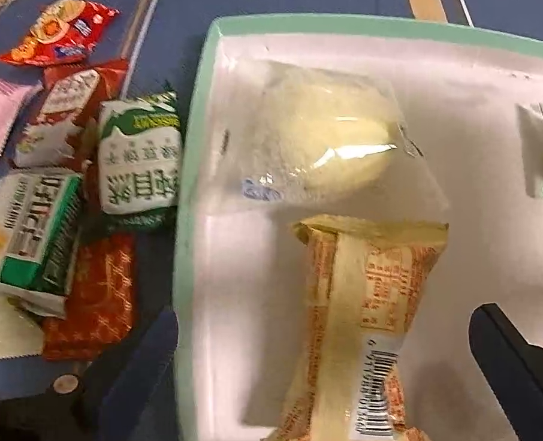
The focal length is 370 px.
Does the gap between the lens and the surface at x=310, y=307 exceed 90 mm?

Yep.

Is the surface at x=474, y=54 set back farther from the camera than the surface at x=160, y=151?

Yep.

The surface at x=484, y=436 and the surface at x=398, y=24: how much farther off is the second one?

51 mm.

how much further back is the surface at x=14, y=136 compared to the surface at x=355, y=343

88 mm.

